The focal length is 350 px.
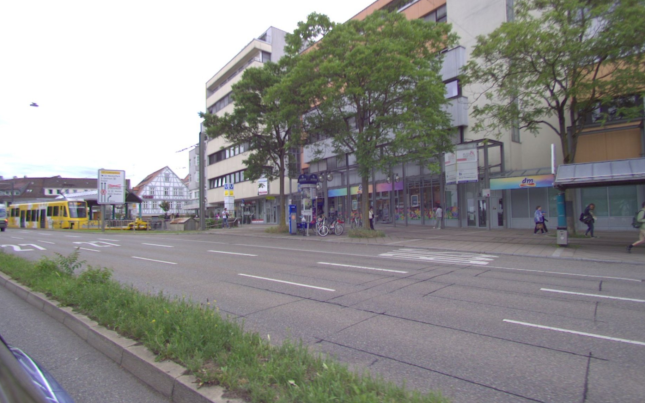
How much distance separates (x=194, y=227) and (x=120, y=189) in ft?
26.7

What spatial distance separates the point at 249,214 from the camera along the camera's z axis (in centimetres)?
5081

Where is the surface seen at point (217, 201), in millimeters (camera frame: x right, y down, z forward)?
(-16129, -55, 53731)

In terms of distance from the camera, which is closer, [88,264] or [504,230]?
[88,264]

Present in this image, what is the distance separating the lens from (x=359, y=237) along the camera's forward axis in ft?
63.8

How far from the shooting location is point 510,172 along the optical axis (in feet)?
80.7

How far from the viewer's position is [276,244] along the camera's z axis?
1804 cm

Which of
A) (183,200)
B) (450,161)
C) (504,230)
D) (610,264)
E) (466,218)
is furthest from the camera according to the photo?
(183,200)

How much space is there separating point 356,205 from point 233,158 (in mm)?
21482

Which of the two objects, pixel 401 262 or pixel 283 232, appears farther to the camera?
pixel 283 232

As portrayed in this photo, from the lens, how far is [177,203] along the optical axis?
74.9m

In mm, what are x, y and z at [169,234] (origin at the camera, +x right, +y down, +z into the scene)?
(-11516, 2417, 26366)

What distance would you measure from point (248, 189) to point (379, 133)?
2939 cm

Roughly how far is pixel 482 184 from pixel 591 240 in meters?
10.2

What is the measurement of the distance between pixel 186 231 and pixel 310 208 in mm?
9971

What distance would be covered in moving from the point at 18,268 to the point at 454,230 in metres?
21.8

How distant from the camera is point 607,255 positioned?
1202cm

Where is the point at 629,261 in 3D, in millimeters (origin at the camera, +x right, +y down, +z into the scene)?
(9551, 1820, 10980)

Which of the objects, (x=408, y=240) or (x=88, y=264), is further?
(x=408, y=240)

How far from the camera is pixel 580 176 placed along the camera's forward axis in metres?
13.0

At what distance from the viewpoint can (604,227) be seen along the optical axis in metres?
21.1

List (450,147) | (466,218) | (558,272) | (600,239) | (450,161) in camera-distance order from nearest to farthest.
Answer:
(558,272) → (600,239) → (450,147) → (450,161) → (466,218)

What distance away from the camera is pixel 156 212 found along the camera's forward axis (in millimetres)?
72105
